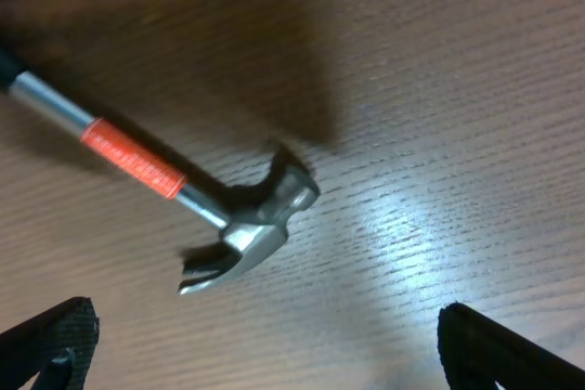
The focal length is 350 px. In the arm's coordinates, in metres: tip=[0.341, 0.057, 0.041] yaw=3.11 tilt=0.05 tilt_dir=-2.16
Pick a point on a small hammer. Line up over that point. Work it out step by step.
Small hammer: at (252, 234)
Where the gripper would land: (264, 246)
Gap right in the image ≈ -0.004 m
Gap up in the image ≈ 0.005 m
Image right, in the arm's axes = (cos(yaw), sin(yaw)) = (cos(3.11), sin(3.11)) = (-1.000, 0.032)
Image up, in the arm's axes = (-sin(yaw), cos(yaw)) = (-0.032, -1.000)
Move = gap right · image right + gap up · image up = -0.004 · (-1.000, 0.032) + 0.005 · (-0.032, -1.000) = (0.004, -0.005) m
Target = tip + move = (0.341, 0.057) + (0.004, -0.005) = (0.345, 0.052) m
Length of the move = √(0.004² + (-0.005)²) = 0.006 m
Lined up to begin with (within 0.02 m)? 0.006 < 0.02, so yes
